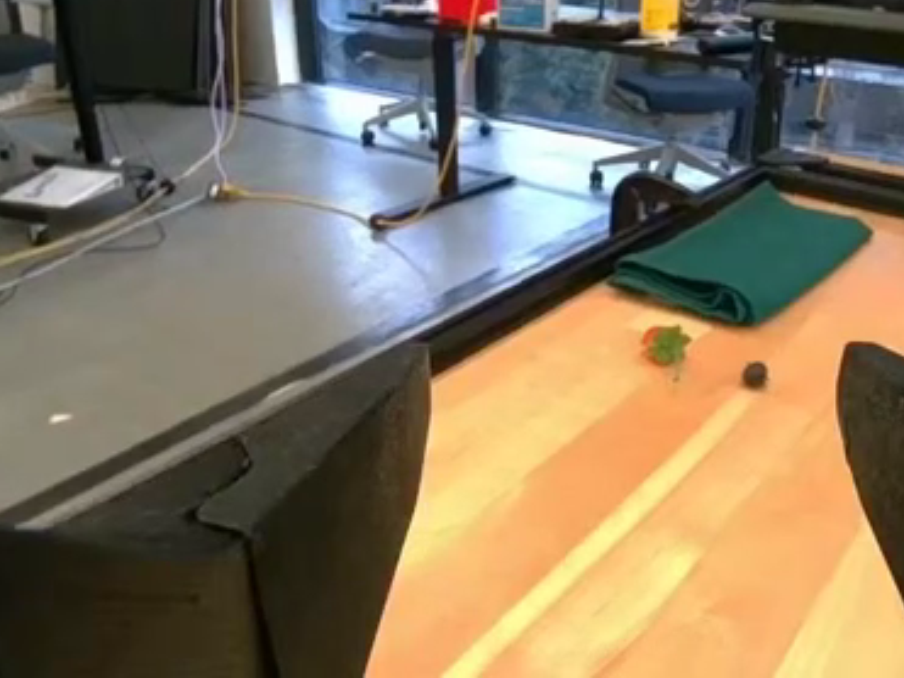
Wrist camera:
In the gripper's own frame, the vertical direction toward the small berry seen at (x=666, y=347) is down.
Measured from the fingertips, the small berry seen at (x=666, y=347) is 38.2cm away.
